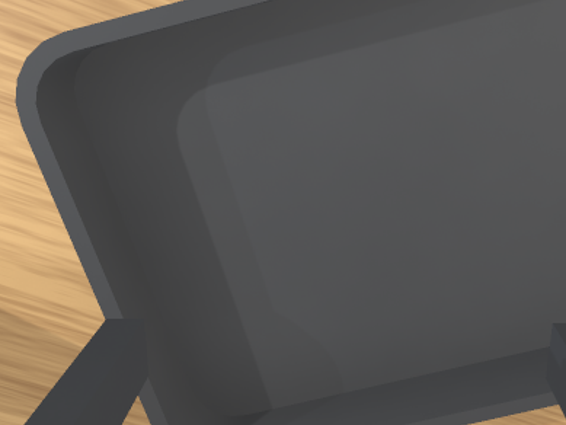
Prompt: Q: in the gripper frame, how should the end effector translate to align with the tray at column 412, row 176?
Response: Right by 2.7cm, up by 0.4cm

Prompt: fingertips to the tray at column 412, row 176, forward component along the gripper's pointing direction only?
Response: About 12.2cm

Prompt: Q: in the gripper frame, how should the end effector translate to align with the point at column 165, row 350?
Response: Left by 8.9cm, down by 7.9cm

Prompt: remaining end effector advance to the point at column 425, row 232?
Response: About 12.2cm

